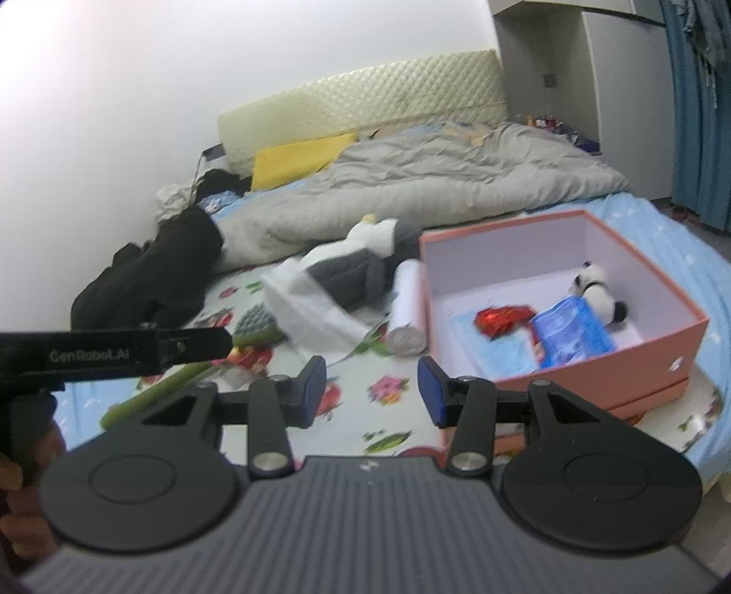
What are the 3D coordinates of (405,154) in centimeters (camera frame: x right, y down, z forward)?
(12.6, -47.0, 114.8)

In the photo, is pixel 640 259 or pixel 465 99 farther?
pixel 465 99

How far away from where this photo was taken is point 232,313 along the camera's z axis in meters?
0.732

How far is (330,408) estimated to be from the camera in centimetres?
44.3

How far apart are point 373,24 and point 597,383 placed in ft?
7.383

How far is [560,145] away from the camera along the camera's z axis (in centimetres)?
103.9

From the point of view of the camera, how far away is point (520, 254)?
0.559 metres

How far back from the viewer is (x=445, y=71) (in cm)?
173.9

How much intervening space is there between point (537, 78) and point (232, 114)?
2.046 meters

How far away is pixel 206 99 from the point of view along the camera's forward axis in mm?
1902

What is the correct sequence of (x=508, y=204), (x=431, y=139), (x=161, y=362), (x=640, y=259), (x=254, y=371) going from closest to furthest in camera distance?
(x=161, y=362) < (x=640, y=259) < (x=254, y=371) < (x=508, y=204) < (x=431, y=139)

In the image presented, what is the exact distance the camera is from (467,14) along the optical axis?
62.82 inches

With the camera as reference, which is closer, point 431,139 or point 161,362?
point 161,362

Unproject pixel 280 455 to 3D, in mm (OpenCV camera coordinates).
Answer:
(-19, 36, 64)

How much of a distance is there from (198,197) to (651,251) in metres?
2.263

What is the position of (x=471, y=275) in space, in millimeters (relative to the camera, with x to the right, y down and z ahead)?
(180, -18, 587)

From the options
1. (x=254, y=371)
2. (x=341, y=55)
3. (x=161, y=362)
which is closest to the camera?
(x=161, y=362)

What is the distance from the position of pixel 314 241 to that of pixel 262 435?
2.828 feet

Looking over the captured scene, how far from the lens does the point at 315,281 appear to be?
553 millimetres

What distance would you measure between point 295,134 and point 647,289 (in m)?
2.076

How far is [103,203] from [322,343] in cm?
173.2

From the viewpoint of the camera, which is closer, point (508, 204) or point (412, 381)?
point (412, 381)

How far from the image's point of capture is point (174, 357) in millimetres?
141
